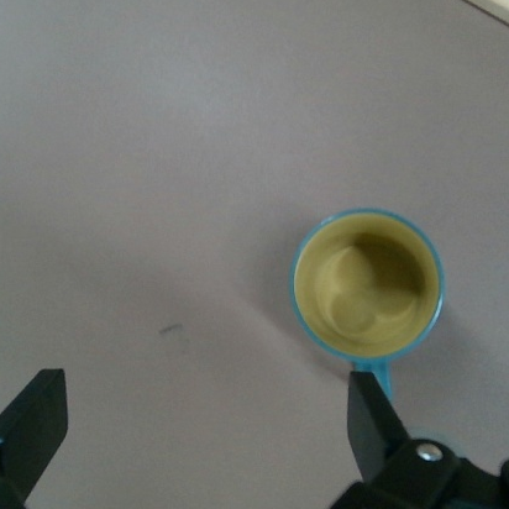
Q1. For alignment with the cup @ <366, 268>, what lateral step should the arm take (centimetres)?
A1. right: 10.3

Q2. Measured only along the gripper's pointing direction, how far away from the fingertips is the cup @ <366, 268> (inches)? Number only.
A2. 7.3

